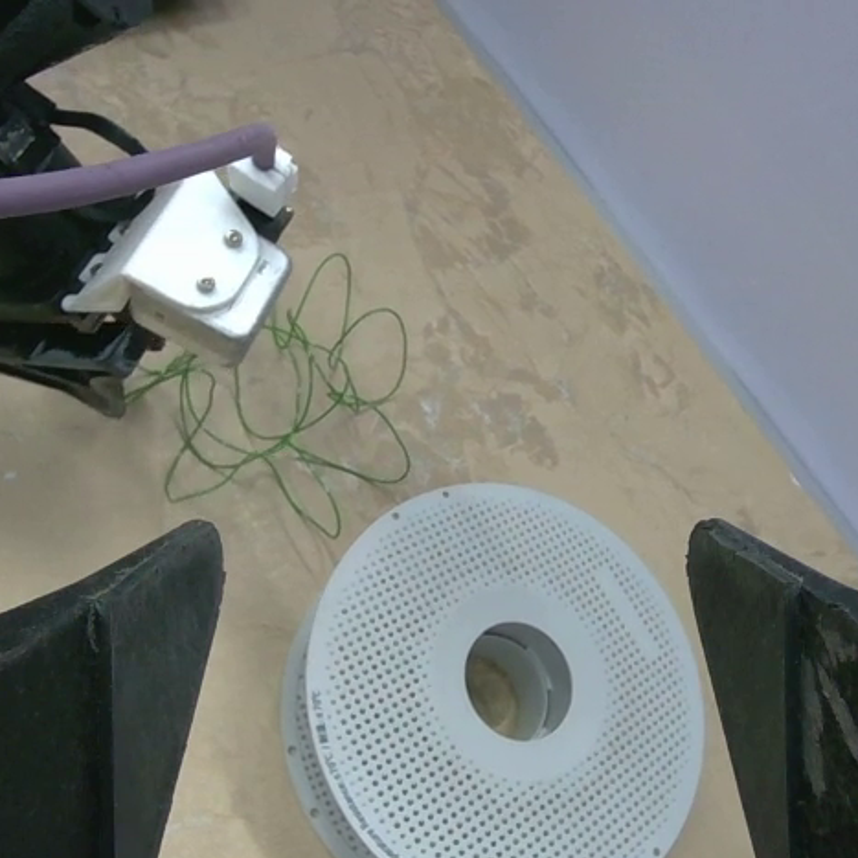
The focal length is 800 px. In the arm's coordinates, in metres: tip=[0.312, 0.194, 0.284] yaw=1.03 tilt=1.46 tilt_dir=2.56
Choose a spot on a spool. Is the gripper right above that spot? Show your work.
Spool: pixel (495, 689)
Going straight down, the gripper lands at: (255, 778)
Gap right in the picture: about 0.114 m
Gap up in the picture: about 0.047 m
Picture right, in the arm's axes = (cos(yaw), sin(yaw)) = (cos(1.03), sin(1.03)) = (0.515, 0.857)
Picture up, in the arm's axes = (-sin(yaw), cos(yaw)) = (-0.857, 0.515)
Move = gap right * picture right + gap up * picture up = 0.114 * (0.515, 0.857) + 0.047 * (-0.857, 0.515) = (0.018, 0.122) m
Goal = tip + move = (0.312, 0.194) + (0.018, 0.122) = (0.330, 0.316) m
Distance to move = sqrt(0.018^2 + 0.122^2) = 0.123 m
Lined up (within 0.02 m)? 0.123 >= 0.02, so no
